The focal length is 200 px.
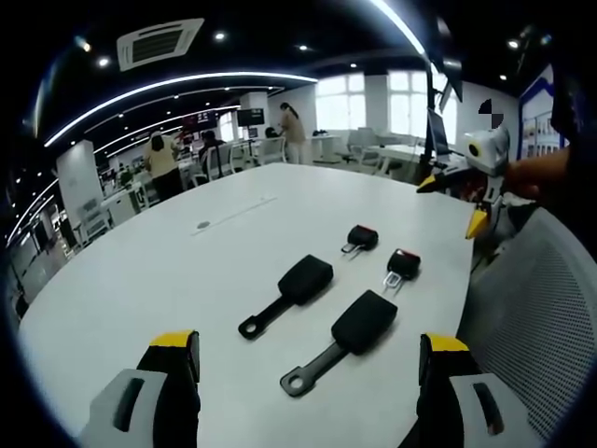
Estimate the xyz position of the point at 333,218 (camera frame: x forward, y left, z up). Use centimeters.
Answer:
(47.7, -6.4, 4.8)

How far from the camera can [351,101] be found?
13.467 feet

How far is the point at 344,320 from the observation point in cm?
21.2

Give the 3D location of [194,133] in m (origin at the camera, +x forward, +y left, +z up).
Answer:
(4.870, 3.555, 3.305)

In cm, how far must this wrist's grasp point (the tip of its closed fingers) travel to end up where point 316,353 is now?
11.6

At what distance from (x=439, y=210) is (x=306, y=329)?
52.1cm

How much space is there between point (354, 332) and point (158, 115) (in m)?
7.505

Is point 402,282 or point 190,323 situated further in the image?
point 402,282

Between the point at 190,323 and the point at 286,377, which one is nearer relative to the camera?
the point at 286,377

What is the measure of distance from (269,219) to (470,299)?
48.2 centimetres

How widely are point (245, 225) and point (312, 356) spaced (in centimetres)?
36.6

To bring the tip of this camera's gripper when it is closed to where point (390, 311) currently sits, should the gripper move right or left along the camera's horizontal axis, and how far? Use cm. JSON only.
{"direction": "right", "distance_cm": 9.5}

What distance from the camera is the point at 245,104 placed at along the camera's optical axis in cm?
514.5

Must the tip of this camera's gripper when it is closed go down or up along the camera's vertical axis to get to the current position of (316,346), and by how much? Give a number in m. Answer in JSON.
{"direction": "down", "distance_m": 0.070}

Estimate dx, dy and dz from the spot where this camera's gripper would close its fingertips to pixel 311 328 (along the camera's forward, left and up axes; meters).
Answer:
(0.118, -0.002, -0.055)

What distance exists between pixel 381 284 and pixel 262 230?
0.958ft

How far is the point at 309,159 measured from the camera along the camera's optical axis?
12.160 ft

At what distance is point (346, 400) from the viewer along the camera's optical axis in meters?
0.150

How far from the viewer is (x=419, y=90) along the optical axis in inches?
112.71

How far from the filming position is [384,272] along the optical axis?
1.012ft

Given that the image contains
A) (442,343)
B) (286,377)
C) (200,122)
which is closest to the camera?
(442,343)

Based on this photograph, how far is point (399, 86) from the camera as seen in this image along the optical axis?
3115 mm

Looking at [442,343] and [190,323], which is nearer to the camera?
[442,343]

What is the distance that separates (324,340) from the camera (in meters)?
0.217

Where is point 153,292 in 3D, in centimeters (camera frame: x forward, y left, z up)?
(28.7, 29.6, -10.4)

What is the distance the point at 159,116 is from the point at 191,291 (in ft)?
24.279

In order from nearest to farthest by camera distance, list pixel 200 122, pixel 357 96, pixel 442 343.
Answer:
1. pixel 442 343
2. pixel 357 96
3. pixel 200 122
